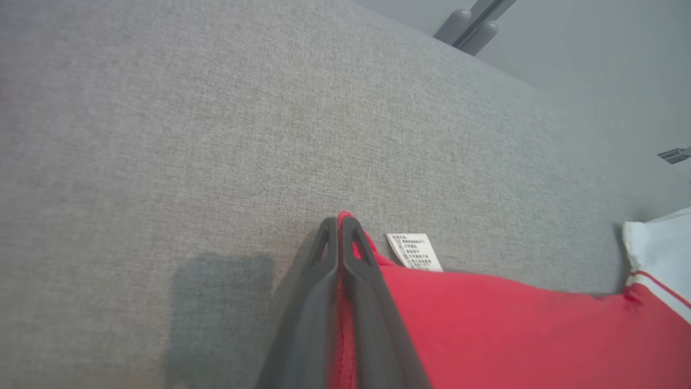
The distance from the camera to the spot at pixel column 448, row 271 is 15 cm.
The range from the camera to the spot at pixel column 92, row 343 is 9 cm.
Straight-line distance, the spot at pixel column 141, row 81 to the spot at pixel column 564, row 311: 28 cm.
The scene depth at the spot at pixel column 611, row 45 is 54 cm.
